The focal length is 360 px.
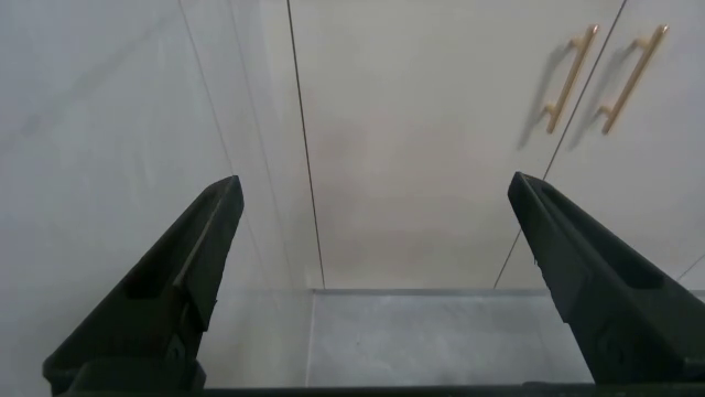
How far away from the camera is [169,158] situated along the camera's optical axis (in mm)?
218

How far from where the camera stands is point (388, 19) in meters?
0.416

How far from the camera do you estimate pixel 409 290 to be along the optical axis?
95.4 centimetres

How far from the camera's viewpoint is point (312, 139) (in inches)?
21.14

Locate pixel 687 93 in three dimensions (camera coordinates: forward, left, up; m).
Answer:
(0.495, -0.463, 0.152)

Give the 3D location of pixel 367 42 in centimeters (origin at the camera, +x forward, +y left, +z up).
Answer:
(43.4, -1.7, 19.4)

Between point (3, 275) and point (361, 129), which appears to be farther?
point (361, 129)

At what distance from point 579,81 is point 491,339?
25.14 inches

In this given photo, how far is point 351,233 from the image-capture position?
2.297 ft

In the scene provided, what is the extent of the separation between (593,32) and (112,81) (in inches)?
19.43

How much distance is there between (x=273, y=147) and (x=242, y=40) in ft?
0.487

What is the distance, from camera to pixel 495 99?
49.5cm

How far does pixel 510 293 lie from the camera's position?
952mm

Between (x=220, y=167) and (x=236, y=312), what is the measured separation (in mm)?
158

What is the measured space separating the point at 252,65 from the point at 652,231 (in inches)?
31.54

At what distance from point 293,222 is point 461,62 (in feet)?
1.195

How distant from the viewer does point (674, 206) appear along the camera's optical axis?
0.661m

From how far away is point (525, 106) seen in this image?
1.650 feet

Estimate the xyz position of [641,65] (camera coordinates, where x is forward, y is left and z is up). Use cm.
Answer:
(46.1, -37.2, 17.7)

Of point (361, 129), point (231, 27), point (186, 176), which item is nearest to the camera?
point (186, 176)

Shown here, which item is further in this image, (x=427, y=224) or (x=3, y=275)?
(x=427, y=224)

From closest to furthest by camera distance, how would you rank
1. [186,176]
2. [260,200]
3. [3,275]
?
[3,275] → [186,176] → [260,200]

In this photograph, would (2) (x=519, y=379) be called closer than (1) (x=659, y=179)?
No
